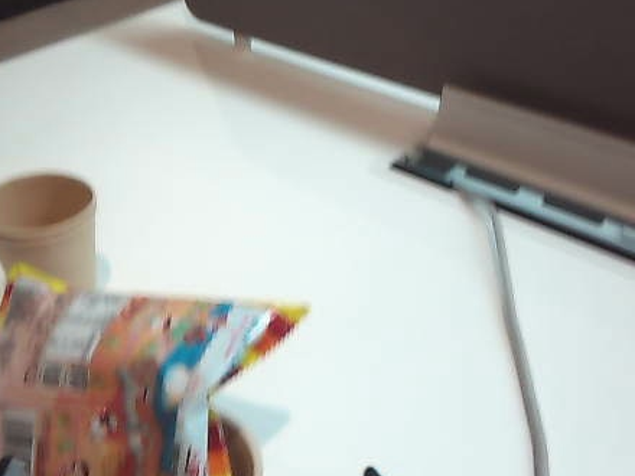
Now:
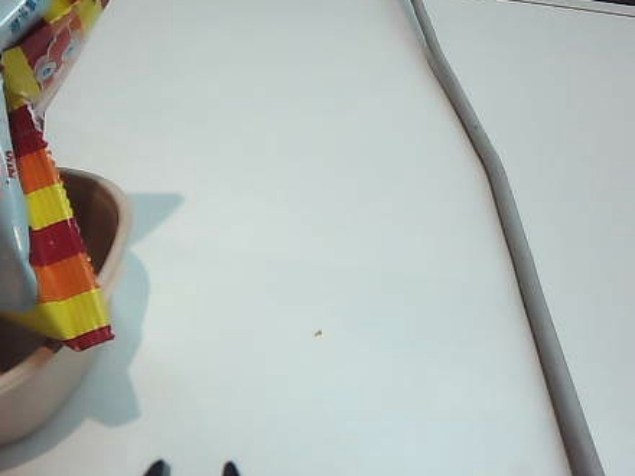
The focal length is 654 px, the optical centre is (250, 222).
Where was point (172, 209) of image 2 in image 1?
[281, 426]
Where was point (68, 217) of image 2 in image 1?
out of view
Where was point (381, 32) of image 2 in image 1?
[468, 271]
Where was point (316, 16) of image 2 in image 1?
[415, 240]
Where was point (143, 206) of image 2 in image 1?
[261, 421]
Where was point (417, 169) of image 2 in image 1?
[477, 432]
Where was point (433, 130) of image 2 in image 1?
[496, 392]
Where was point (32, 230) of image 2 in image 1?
out of view
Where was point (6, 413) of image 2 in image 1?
out of view
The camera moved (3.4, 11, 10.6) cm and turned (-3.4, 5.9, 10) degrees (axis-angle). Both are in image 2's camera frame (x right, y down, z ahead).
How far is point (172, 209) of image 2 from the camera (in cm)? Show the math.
Same point in image 1: (281, 426)
Lens distortion: small
Corrected for the turn = (281, 426) rotated by (3.4, -5.9, -10) degrees = (245, 381)
Shift in y = 381 - 209 = 172 px
Pixels from centre = 381 - 222 = 159 px
Depth = (focal length * move down - pixels from centre * move ahead) / shift = (654 * 11 - 159 * 10.6) / 172 = (7194 - 1685.4) / 172 = 5508.6 / 172 = 32.0 cm
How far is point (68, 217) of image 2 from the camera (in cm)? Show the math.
Same point in image 1: out of view, so can't triangulate
Depth by eye ~ 18.9 cm
